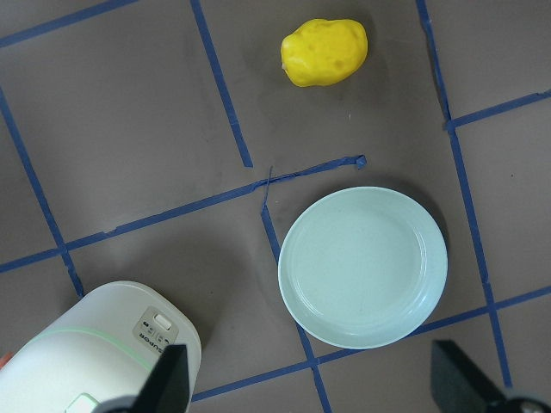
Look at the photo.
How far is the button at (159, 318) in front of your fingers, counting only the gripper's forward direction?
Options: 13.1 cm | 3.9 cm | 7.1 cm | 24.0 cm
-> 24.0 cm
Would lining up on the button at (159, 318) mean heading right?
Options: No | Yes
-> No
